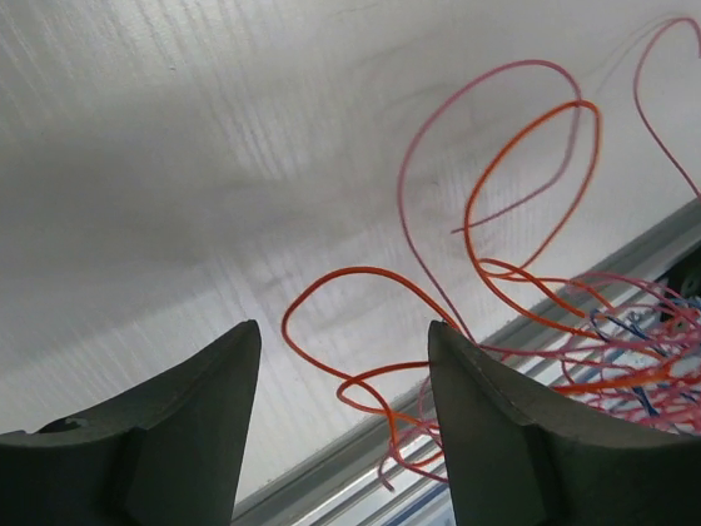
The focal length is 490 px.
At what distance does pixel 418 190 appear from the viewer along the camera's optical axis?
0.189m

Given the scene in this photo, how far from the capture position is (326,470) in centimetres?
24.2

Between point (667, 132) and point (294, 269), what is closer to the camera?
point (294, 269)

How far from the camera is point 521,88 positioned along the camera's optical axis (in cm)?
19.2

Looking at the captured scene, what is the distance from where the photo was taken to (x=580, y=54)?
0.654 feet

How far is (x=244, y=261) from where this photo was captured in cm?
16.5

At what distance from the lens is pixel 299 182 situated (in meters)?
0.162

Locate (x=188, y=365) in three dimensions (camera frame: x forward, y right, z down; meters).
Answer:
(0.104, -0.036, 0.022)

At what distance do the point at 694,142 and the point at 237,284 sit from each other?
26.6 centimetres

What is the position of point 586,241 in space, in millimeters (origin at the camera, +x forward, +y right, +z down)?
(264, 126, -12)

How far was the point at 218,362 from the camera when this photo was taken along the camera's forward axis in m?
0.106

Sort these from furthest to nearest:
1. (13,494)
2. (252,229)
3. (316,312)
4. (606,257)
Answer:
(606,257)
(316,312)
(252,229)
(13,494)

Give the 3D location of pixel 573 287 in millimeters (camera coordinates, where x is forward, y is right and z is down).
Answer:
(279, 127, 14)

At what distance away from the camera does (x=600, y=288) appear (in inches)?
11.60

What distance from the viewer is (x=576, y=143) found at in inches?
8.79

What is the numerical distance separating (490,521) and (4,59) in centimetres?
14.2

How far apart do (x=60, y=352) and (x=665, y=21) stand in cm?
27.2

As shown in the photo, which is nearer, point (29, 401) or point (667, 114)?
point (29, 401)

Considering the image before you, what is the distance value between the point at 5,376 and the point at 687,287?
1.311 feet

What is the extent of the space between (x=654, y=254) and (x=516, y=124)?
6.95 inches

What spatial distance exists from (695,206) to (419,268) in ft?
0.721

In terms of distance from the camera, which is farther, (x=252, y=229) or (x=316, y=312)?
(x=316, y=312)

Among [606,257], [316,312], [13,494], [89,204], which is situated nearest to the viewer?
[13,494]
